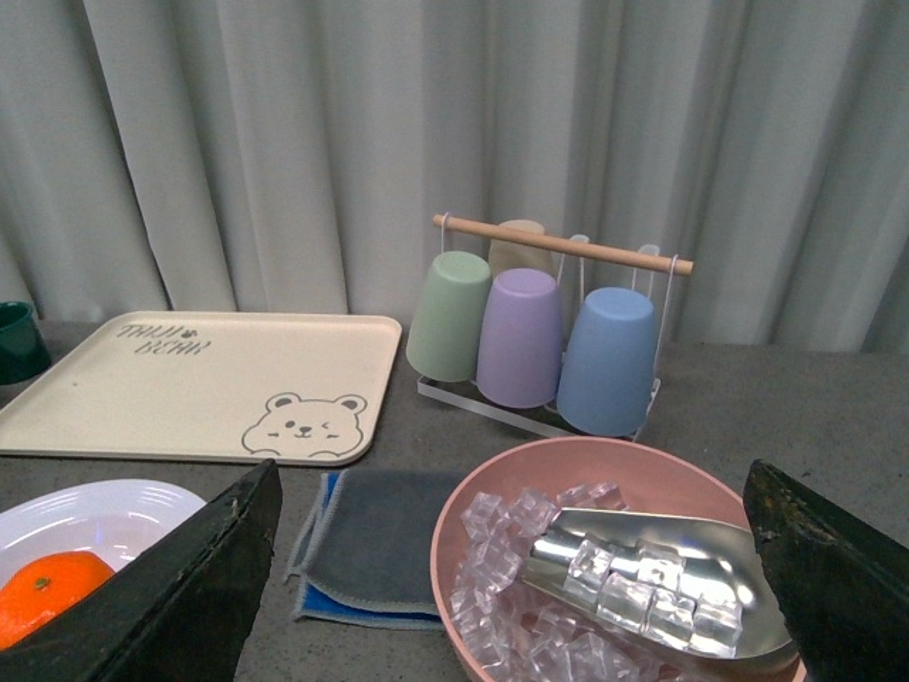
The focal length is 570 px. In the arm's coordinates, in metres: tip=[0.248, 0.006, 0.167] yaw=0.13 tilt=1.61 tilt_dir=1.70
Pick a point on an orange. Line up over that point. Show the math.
Orange: at (50, 591)
Where the gripper would land: below the picture
Error right in the picture ≈ -0.258 m
Error up in the picture ≈ 0.151 m
Picture right, in the arm's axes = (cos(yaw), sin(yaw)) = (cos(0.13), sin(0.13)) = (0.992, 0.130)
Picture up, in the arm's axes = (-sin(yaw), cos(yaw)) = (-0.130, 0.992)
Move = error right * picture right + error up * picture up = -0.258 * (0.992, 0.130) + 0.151 * (-0.130, 0.992) = (-0.276, 0.116) m
Target = tip + move = (0.248, 0.006) + (-0.276, 0.116) = (-0.028, 0.122) m
Length of the move = sqrt((-0.276)^2 + 0.116^2) = 0.299 m
Lined up before moving (within 0.02 m)? 0.299 >= 0.02, so no
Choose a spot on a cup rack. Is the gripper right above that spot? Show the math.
Cup rack: at (568, 246)
Where the gripper would land: below the picture
Error right in the picture ≈ 0.091 m
Error up in the picture ≈ 0.417 m
Picture right, in the arm's axes = (cos(yaw), sin(yaw)) = (cos(0.13), sin(0.13)) = (0.992, 0.130)
Picture up, in the arm's axes = (-sin(yaw), cos(yaw)) = (-0.130, 0.992)
Move = error right * picture right + error up * picture up = 0.091 * (0.992, 0.130) + 0.417 * (-0.130, 0.992) = (0.036, 0.425) m
Target = tip + move = (0.248, 0.006) + (0.036, 0.425) = (0.284, 0.431) m
Length of the move = sqrt(0.036^2 + 0.425^2) = 0.427 m
Lined up (within 0.02 m)? 0.427 >= 0.02, so no
